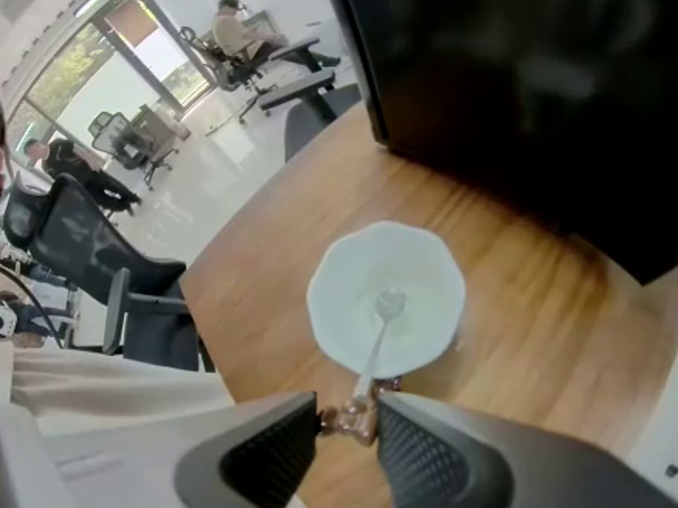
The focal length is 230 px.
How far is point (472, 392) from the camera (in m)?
0.18
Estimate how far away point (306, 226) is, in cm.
30.7
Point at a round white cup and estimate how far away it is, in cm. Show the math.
Pixel: (430, 303)
Edge pixels: (314, 333), (458, 267)
Size in the image = √((458 - 314)² + (333 - 267)²) = 158 px
Real size ≈ 10.4 cm
Depth = focal length · real size / size in the image = 230 · 10.4 / 158 = 15.1 cm
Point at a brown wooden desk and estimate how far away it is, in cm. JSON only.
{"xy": [529, 347], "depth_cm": 17.4}
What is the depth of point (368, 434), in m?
0.10
